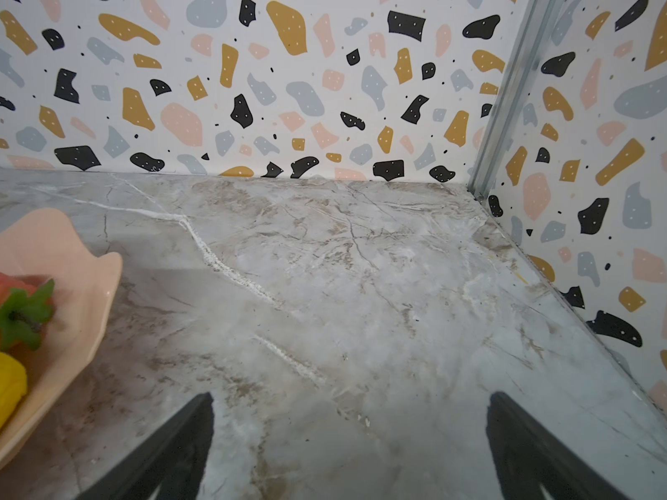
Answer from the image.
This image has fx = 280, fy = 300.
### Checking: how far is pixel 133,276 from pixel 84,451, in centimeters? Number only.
14.2

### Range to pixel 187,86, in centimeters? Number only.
41.2

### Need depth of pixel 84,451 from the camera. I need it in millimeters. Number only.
172

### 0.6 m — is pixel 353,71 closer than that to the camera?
Yes.

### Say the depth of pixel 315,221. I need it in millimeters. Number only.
361

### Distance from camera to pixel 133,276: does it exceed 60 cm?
No.

